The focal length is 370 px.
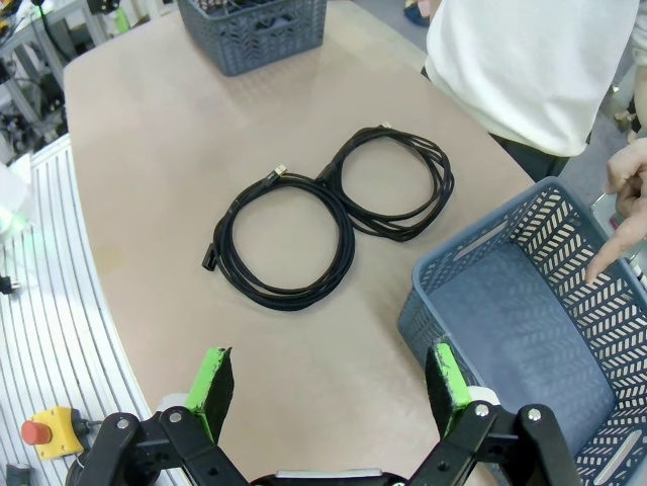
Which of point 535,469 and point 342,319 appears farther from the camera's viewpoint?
point 342,319

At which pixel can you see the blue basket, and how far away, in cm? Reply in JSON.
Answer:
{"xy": [505, 324], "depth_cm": 39.0}

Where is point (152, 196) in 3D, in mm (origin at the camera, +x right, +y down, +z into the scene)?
(-237, -75, 464)

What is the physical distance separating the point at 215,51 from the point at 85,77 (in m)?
0.339

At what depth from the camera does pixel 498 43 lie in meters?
0.426

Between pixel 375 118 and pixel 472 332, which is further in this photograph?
pixel 375 118

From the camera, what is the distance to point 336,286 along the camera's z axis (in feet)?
1.346

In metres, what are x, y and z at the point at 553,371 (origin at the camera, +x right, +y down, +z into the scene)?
(0.277, 0.144, 0.363)

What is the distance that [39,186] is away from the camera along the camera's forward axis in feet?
2.081

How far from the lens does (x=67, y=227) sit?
23.13 inches

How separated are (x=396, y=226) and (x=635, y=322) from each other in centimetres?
31.3

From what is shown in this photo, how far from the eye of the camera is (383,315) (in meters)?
0.399

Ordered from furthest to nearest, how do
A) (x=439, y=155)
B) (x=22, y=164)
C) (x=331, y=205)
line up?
(x=22, y=164) → (x=439, y=155) → (x=331, y=205)

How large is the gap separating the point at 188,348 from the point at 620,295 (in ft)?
1.590

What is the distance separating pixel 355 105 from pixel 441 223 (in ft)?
0.772

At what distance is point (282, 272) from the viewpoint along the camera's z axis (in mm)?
418

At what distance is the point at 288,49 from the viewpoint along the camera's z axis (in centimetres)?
58.3

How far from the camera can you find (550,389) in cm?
35.4
